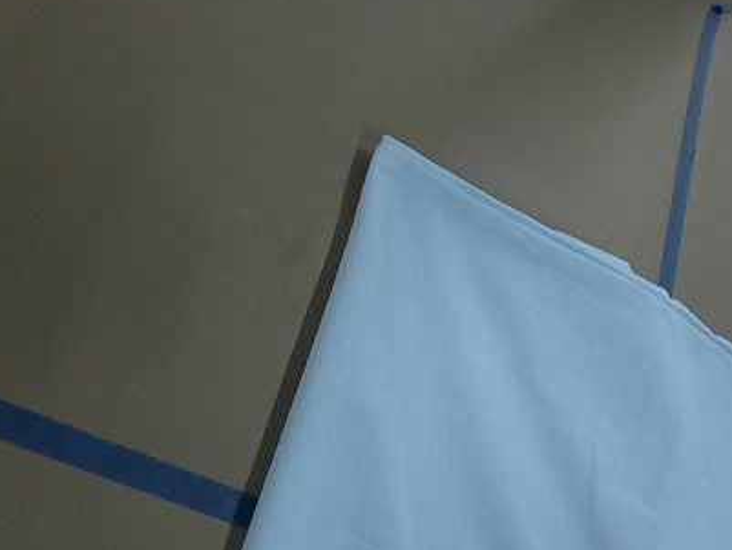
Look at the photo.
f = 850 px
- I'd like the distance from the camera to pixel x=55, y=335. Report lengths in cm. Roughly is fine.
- 26 cm
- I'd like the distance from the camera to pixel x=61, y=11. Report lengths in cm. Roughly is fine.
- 29 cm
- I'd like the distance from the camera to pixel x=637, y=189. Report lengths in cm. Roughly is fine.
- 40 cm
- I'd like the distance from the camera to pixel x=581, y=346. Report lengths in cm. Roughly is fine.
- 36 cm
